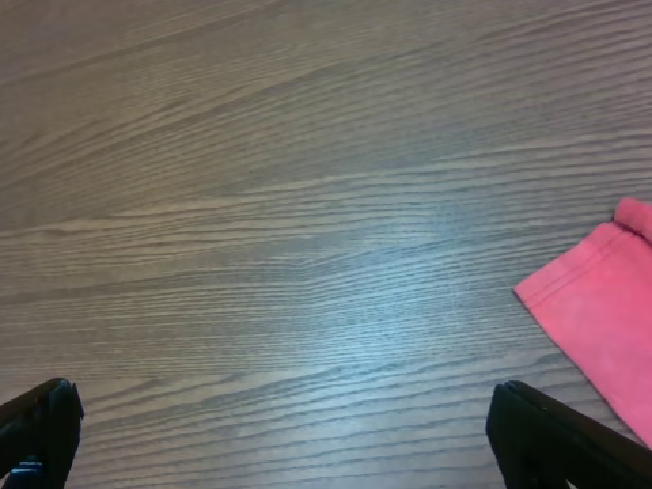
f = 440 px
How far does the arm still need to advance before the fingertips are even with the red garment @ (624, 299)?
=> 18.5 centimeters
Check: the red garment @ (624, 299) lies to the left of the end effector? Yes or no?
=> No
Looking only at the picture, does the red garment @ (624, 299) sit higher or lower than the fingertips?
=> Higher
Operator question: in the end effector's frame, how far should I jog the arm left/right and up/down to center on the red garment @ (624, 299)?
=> Right 23.1 centimeters; down 8.8 centimeters
